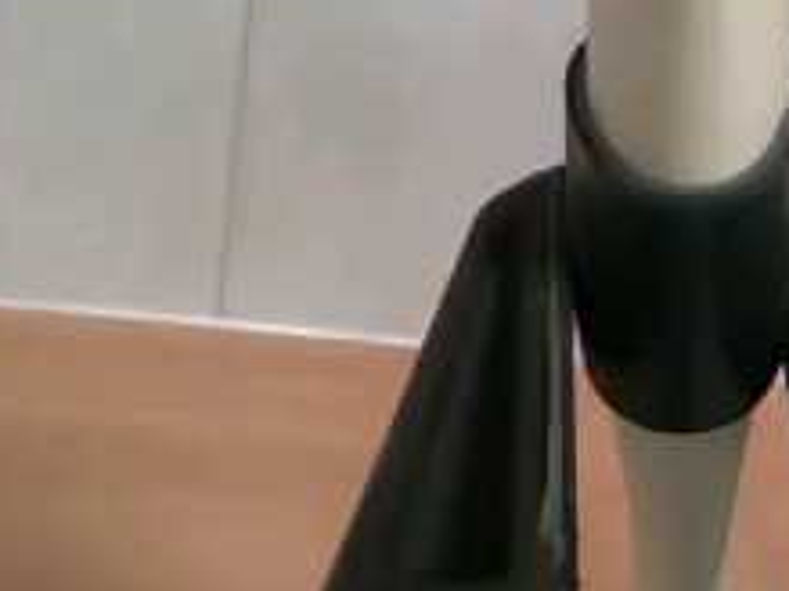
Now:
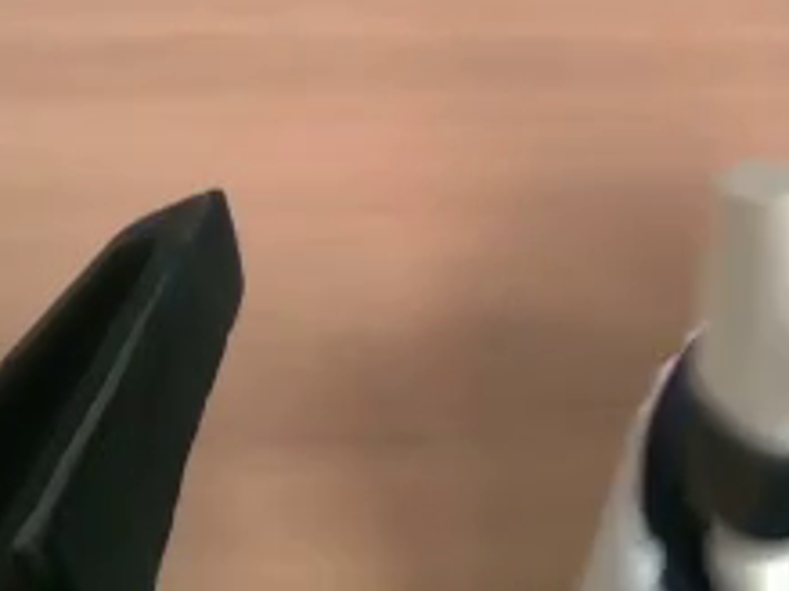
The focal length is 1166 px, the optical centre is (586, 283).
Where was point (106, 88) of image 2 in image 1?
[42, 475]
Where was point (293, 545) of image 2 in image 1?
out of view
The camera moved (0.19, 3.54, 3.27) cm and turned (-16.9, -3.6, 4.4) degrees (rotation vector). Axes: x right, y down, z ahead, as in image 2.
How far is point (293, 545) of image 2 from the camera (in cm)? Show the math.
Match in image 1: out of view, so can't triangulate
Estimated depth ≈ 42.1 cm
